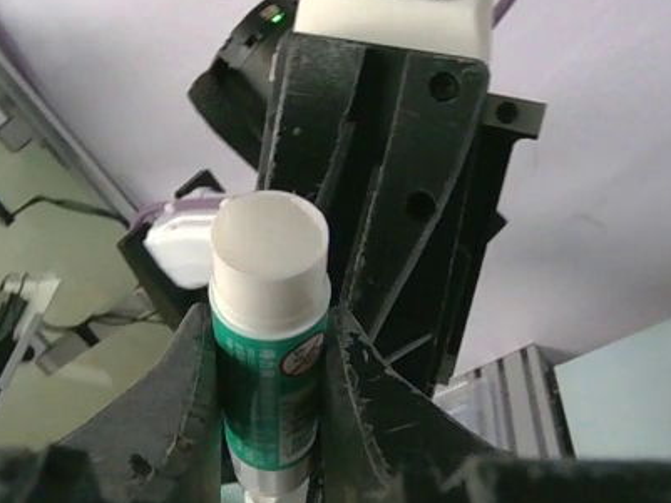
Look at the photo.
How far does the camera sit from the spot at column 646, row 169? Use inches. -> 29.0
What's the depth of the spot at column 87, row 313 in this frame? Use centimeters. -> 90.9
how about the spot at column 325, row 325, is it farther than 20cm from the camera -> no
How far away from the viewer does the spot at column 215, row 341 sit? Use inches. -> 4.6
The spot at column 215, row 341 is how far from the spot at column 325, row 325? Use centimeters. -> 1.8
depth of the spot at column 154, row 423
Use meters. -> 0.084
